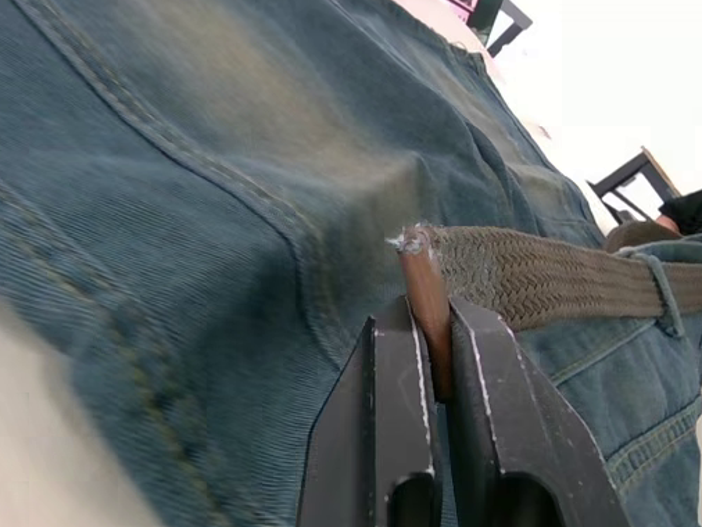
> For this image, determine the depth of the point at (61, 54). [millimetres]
159
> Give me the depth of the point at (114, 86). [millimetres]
165
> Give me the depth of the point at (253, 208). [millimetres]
157
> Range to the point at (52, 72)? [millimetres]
152
